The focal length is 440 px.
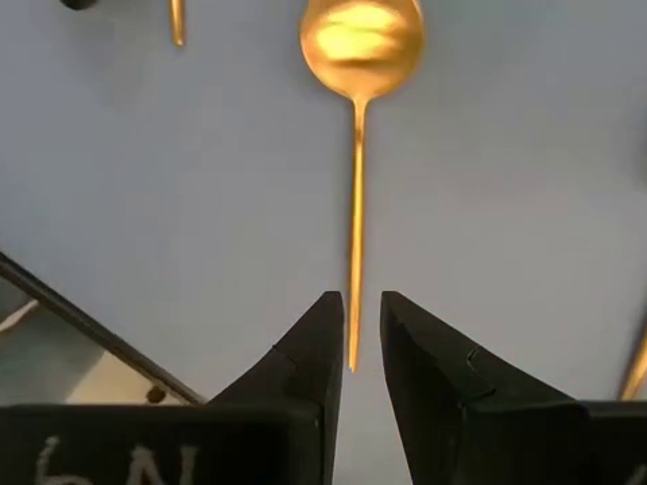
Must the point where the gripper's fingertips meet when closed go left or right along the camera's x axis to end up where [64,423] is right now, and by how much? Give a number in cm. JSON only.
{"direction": "left", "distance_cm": 3.2}

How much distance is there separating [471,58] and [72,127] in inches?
7.86

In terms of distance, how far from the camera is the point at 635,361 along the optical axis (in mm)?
240

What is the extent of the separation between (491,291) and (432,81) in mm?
115

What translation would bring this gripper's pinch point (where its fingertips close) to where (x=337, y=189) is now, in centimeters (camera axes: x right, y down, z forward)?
(-0.4, -4.4, 11.2)

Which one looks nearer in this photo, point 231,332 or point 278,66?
point 278,66

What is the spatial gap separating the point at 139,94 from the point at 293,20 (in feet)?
0.28

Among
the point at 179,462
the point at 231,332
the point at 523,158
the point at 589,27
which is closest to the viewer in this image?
the point at 179,462

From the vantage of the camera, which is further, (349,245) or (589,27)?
(349,245)

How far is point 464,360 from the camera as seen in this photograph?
0.232ft

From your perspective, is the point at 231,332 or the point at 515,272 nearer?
the point at 515,272

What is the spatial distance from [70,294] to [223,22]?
0.651 ft

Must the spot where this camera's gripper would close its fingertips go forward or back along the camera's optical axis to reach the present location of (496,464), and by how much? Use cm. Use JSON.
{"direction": "back", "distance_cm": 5.6}

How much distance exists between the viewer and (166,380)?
30.1 centimetres

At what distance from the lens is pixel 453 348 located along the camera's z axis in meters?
0.07

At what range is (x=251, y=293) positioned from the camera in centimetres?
26.0

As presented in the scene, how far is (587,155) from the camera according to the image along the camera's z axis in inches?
7.67

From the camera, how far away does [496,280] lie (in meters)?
0.23

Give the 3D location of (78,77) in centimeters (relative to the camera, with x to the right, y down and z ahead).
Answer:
(-12.1, -8.2, 21.5)

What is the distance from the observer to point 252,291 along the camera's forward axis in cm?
26.0

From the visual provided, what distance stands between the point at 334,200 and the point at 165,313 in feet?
0.45

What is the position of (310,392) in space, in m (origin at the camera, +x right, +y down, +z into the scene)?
(-0.002, 0.021, 0.060)

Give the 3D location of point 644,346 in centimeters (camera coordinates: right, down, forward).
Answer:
(17.3, 5.6, 23.2)

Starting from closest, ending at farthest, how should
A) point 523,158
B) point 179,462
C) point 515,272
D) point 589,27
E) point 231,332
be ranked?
point 179,462 < point 589,27 < point 523,158 < point 515,272 < point 231,332

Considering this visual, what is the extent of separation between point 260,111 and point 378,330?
14.0cm

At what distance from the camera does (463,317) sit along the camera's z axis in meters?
0.25

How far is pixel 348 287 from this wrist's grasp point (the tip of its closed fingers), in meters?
0.14
